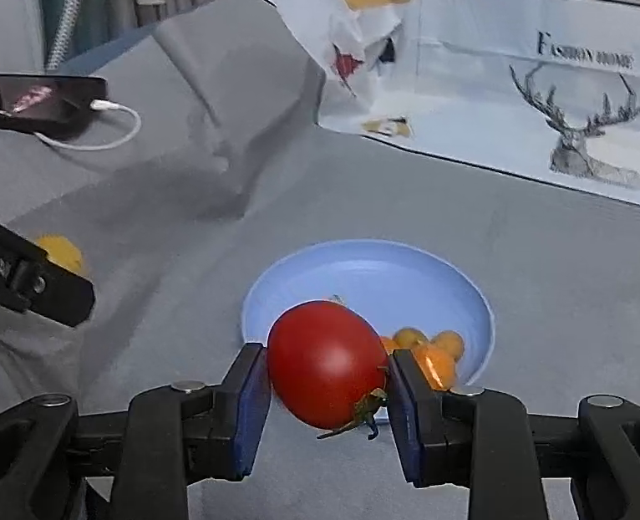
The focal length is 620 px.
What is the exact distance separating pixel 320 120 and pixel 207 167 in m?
0.25

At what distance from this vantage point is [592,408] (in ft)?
0.29

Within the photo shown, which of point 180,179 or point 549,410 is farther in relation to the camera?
point 180,179

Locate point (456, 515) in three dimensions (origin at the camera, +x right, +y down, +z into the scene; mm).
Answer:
(86, 165, 372)

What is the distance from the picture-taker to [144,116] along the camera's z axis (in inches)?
20.15

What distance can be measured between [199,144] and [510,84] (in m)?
0.44

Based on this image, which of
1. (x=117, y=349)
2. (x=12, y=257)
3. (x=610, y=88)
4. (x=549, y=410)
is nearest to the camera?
(x=12, y=257)

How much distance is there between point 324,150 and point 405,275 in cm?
24.8

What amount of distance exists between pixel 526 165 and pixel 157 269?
439mm

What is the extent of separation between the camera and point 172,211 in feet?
1.78

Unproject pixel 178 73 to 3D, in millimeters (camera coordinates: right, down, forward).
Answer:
(-132, -171, 554)

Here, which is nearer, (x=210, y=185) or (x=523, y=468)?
(x=523, y=468)

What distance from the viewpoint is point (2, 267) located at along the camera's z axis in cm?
15.6

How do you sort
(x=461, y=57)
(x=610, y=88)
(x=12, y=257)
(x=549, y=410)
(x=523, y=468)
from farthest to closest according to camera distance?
1. (x=461, y=57)
2. (x=610, y=88)
3. (x=549, y=410)
4. (x=12, y=257)
5. (x=523, y=468)

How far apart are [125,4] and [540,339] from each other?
35.31 inches

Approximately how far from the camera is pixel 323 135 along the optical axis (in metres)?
0.76

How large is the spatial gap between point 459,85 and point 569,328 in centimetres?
42.6

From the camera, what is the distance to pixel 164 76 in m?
0.54

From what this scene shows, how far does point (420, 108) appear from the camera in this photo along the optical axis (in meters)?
0.81

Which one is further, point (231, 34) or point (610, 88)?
point (610, 88)

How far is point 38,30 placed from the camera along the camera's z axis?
1105 mm

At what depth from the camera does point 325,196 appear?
66.6 cm

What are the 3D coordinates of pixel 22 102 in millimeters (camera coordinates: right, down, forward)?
(-249, -127, 470)
